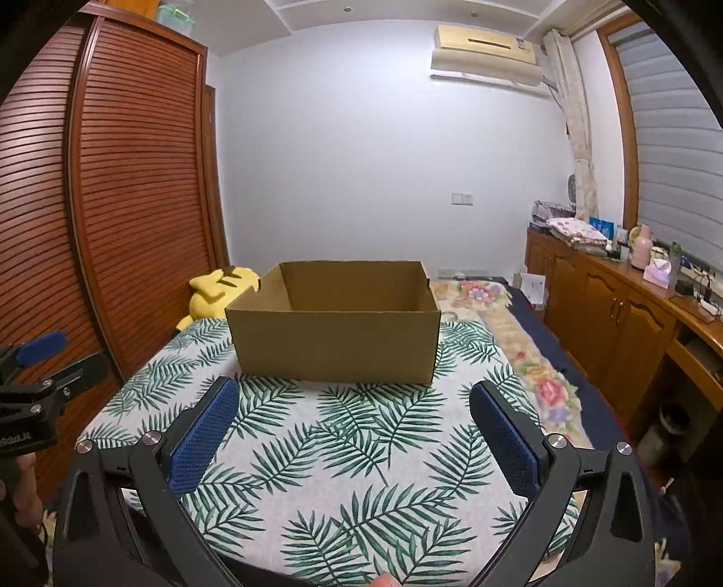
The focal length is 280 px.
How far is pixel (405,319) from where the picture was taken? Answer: approx. 35.2 centimetres
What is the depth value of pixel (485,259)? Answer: approx. 208.2 centimetres
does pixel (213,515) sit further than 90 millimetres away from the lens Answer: yes
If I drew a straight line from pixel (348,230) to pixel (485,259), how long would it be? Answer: approx. 113.9 centimetres
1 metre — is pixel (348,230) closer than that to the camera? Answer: no
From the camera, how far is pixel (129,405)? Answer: approx. 33.0 centimetres
